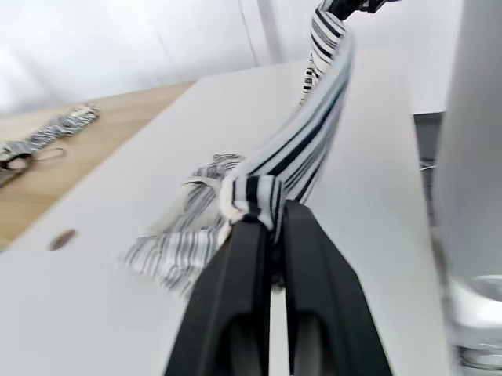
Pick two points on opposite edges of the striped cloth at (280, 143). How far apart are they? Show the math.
True size: about 27.5 cm
Edge pixels: (167, 287), (352, 54)
Size in the image = sqrt((352 - 167)^2 + (287 - 54)^2) = 298 px
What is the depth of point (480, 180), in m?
0.159
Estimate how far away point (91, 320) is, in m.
0.290
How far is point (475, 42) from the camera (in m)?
0.134
